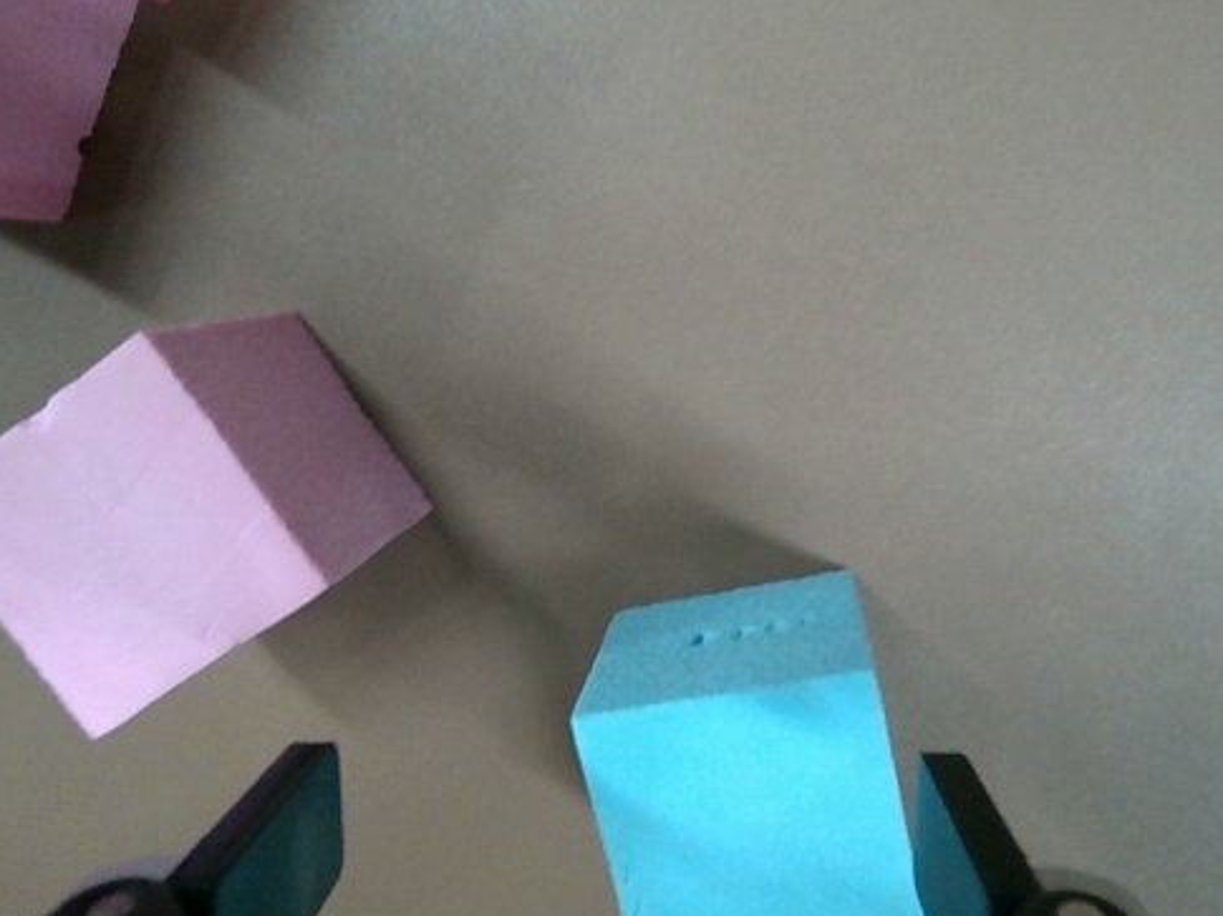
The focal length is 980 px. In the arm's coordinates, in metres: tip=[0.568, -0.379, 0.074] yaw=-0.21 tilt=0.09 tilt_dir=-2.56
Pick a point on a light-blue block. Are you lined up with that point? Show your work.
Light-blue block: at (730, 712)
Where the gripper would land: (644, 739)
Error right in the picture ≈ 0.016 m
Error up in the picture ≈ 0.005 m
Picture right, in the arm's axes = (cos(yaw), sin(yaw)) = (cos(-0.21), sin(-0.21)) = (0.978, -0.208)
Picture up, in the arm's axes = (-sin(yaw), cos(yaw)) = (0.208, 0.978)
Move = error right × picture right + error up × picture up = 0.016 × (0.978, -0.208) + 0.005 × (0.208, 0.978) = (0.017, 0.002) m
New position = tip + move = (0.568, -0.379) + (0.017, 0.002) = (0.585, -0.377) m
Length of the move = √(0.017² + 0.002²) = 0.017 m
Lined up (within 0.02 m)? 0.017 < 0.02, so yes
